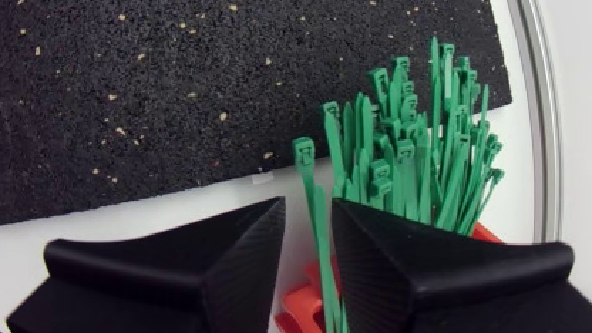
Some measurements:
**Question:** Where along the depth axis is the spot at pixel (49, 170), counting from the camera in centimetres? Round it.
**Answer:** 15 cm

**Question:** distance from the spot at pixel (50, 167) to the spot at pixel (318, 2) in centimetres? Round it.
**Answer:** 21 cm

**Question:** What's the range from the camera to the spot at pixel (313, 44) in centimetres? Round it.
**Answer:** 21 cm

**Question:** In terms of depth, which comes first from the camera: the spot at pixel (157, 10) or the spot at pixel (318, 2)?
**Answer:** The spot at pixel (157, 10)

**Question:** Of the spot at pixel (50, 167) and the spot at pixel (578, 217), which is a longer way from the camera?
**Answer:** The spot at pixel (578, 217)

**Question:** Say whether the spot at pixel (400, 130) is located less than 7.3 cm from the camera that shot this.
**Answer:** Nope

